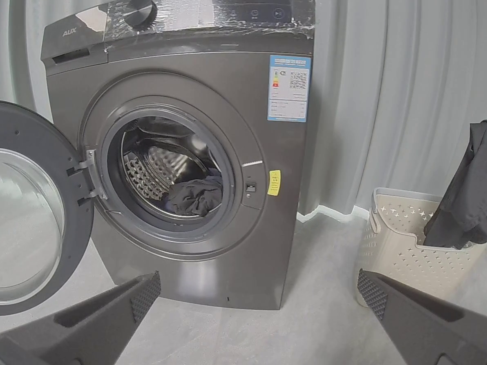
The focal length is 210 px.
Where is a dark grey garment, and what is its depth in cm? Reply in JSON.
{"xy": [193, 196], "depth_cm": 55.3}
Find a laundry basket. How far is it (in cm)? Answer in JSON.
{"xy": [392, 250], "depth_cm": 48.9}
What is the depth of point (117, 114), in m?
0.384
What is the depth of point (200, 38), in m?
0.310
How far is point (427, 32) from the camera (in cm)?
70.8
